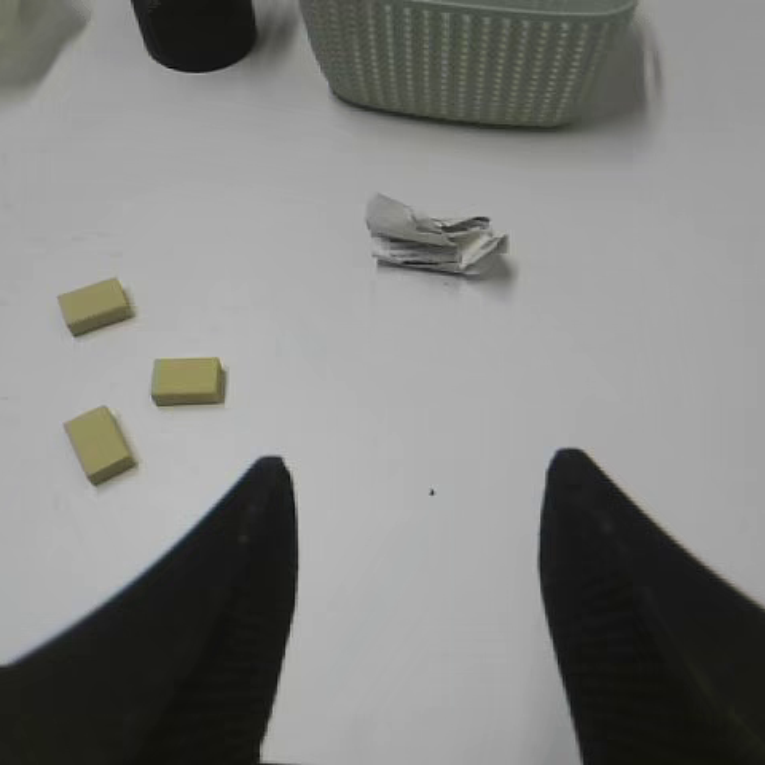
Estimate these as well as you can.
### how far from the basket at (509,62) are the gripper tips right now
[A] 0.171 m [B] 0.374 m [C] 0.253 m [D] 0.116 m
[B]

